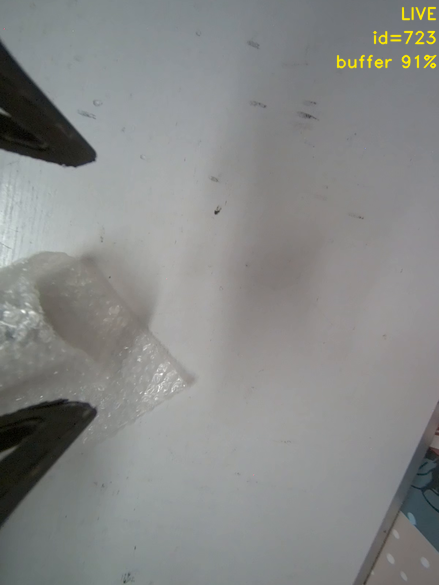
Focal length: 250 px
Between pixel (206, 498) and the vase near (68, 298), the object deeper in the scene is pixel (206, 498).
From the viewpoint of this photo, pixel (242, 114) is 7 in away.
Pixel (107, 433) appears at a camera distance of 9 in.
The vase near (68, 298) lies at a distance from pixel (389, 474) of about 14 in.
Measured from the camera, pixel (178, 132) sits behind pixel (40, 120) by 4 in.
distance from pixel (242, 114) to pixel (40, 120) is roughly 6 in
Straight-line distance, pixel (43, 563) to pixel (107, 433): 6 in.
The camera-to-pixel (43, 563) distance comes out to 10 in.
